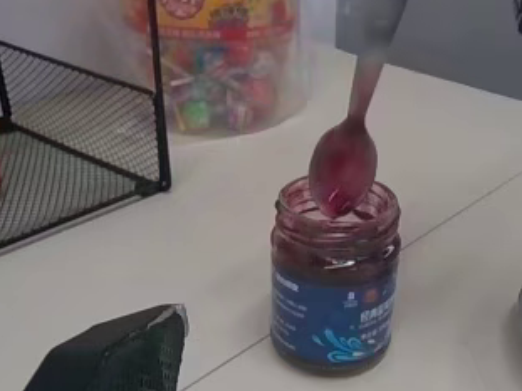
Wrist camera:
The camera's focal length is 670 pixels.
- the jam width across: 0.053 metres
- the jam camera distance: 0.272 metres
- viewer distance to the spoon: 0.268 metres
